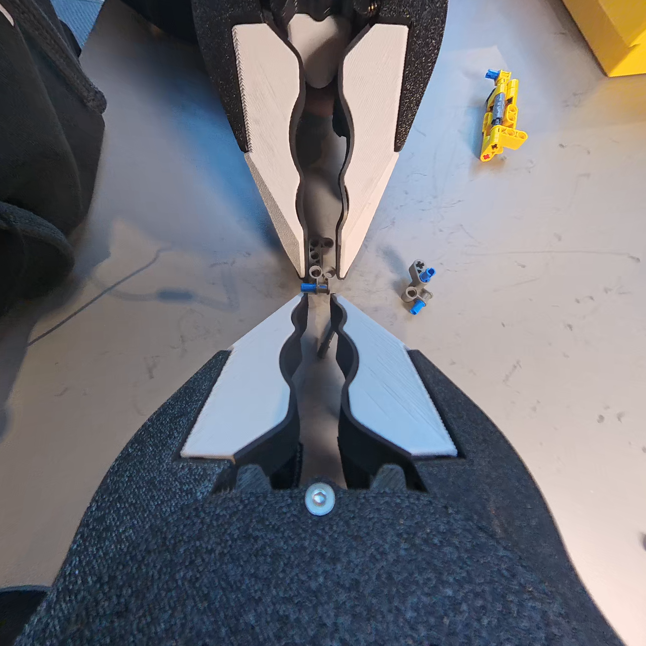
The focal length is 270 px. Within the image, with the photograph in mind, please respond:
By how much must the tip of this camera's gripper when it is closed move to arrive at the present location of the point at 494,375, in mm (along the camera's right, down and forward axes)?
(101, 45, 6)

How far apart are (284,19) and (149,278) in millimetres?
139

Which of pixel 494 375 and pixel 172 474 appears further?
pixel 494 375

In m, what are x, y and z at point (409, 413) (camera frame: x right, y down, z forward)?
(0.023, 0.024, 0.073)

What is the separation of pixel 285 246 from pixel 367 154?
0.057 m

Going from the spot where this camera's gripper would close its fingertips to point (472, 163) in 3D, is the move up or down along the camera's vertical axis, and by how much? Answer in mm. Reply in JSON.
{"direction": "up", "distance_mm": 102}

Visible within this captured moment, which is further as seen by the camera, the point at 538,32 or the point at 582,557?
the point at 538,32

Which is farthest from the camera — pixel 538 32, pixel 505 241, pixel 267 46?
pixel 538 32

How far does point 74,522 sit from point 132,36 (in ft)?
1.060

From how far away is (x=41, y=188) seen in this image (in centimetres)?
14.1

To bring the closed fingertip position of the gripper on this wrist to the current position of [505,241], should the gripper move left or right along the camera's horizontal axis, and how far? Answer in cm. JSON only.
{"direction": "right", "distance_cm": 12.3}

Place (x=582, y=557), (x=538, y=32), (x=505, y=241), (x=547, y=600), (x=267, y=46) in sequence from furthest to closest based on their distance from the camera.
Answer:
(x=538, y=32), (x=505, y=241), (x=582, y=557), (x=267, y=46), (x=547, y=600)

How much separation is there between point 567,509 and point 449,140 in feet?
0.800

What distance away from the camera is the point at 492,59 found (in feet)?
0.740

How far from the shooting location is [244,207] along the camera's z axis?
177mm

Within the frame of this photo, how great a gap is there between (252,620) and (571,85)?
0.370m

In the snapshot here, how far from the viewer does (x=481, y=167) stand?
0.197m

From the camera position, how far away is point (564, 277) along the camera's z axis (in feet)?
0.585

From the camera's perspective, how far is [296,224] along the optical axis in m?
0.132

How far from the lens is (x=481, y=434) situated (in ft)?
0.222

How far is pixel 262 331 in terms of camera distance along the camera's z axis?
10.4cm

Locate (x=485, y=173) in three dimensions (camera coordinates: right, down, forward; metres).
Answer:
(0.117, -0.108, 0.196)

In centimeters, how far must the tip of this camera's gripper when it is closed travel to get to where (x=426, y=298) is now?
6.2

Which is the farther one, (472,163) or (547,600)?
(472,163)

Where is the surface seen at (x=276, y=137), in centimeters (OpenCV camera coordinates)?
(-2.0, -8.0, 11.7)

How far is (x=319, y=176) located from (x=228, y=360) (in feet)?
0.494

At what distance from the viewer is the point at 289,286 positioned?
16.5 cm
